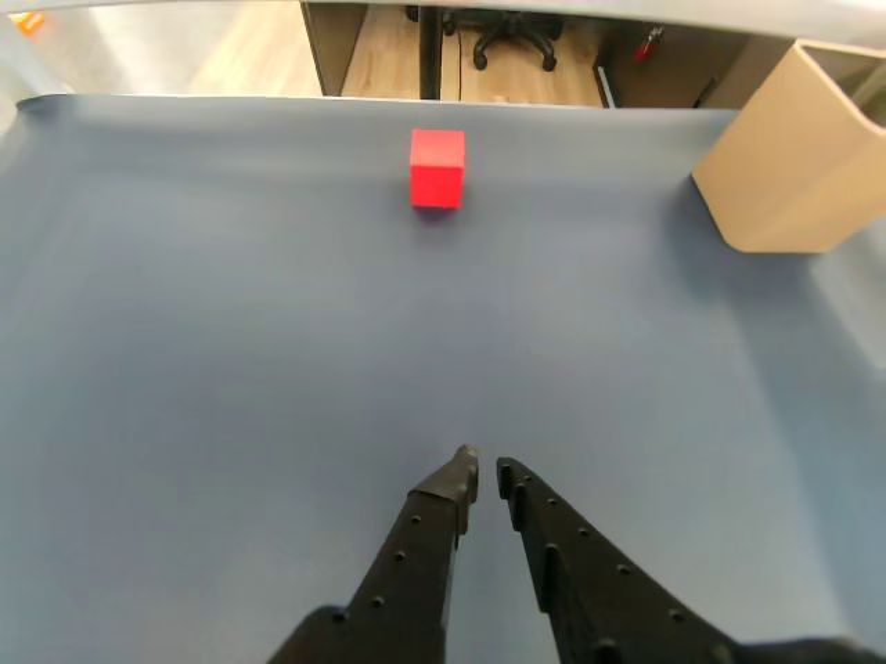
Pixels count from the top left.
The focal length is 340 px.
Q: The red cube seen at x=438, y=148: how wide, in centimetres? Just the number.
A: 3.3
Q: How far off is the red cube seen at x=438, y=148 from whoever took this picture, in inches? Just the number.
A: 8.6
